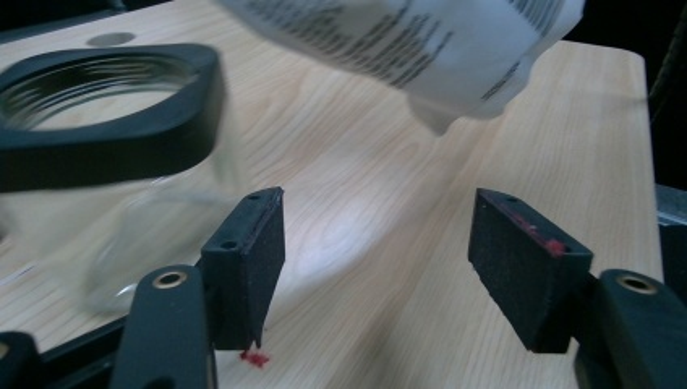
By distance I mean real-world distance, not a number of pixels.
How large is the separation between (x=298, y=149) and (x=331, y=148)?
21mm

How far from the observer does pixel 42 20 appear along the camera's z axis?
125.8cm

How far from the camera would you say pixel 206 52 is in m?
0.13

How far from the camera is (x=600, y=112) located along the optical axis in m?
0.27

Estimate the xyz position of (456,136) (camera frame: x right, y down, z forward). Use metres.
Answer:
(0.077, -0.039, 0.237)

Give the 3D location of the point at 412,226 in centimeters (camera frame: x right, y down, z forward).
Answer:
(3.5, 1.6, 17.5)

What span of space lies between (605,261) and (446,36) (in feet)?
0.41

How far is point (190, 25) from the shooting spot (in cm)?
42.9

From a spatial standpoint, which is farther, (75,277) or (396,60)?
(75,277)

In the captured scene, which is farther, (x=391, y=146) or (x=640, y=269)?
(x=391, y=146)

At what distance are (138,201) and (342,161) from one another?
11.7 centimetres

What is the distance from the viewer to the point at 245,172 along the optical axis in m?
0.21

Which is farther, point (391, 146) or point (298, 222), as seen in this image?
point (391, 146)

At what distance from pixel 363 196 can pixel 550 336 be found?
127 mm

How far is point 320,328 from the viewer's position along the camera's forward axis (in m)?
0.14

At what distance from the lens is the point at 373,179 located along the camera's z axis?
203 millimetres

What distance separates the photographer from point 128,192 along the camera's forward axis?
7.72 inches
